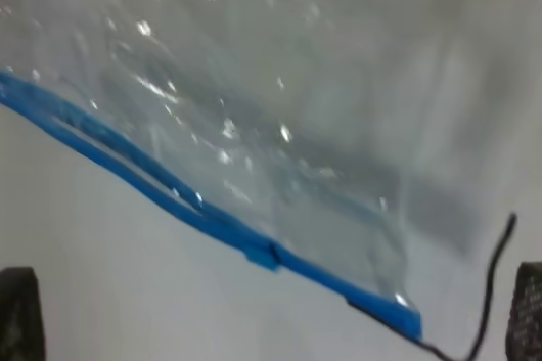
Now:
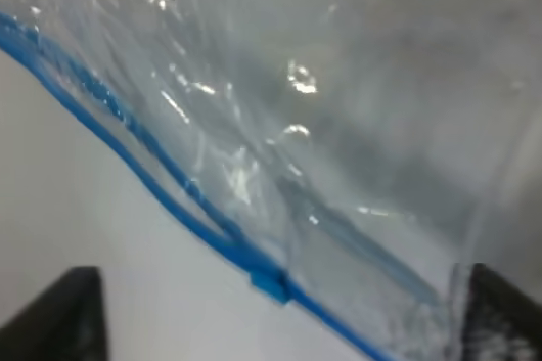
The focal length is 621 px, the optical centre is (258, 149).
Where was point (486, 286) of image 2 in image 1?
on the gripper
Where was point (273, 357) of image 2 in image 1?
[259, 337]
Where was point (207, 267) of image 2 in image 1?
[193, 270]
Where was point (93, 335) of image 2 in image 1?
on the gripper
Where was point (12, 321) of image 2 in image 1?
on the gripper
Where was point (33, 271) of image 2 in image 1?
hidden
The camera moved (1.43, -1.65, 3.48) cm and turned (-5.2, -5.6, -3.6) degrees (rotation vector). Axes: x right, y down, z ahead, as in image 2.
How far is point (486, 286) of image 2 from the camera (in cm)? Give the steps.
In image 1: it moves with the camera, so can't triangulate
Depth: about 10.5 cm
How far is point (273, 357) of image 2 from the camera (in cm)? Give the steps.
In image 1: (259, 337)
Lens distortion: small
Corrected for the turn = (259, 337) rotated by (5.2, 5.6, 3.6) degrees = (309, 279)
Parallax in y = 279 - 357 = -78 px
Pixels from centre = 279 - 149 = 130 px
Depth = (focal length * move down - pixels from centre * move ahead) / parallax = (621 * (-1.65) - 130 * 3.48) / (-78) = (-1024.65 - 452.4) / (-78) = -1477.05 / (-78) = 18.9 cm
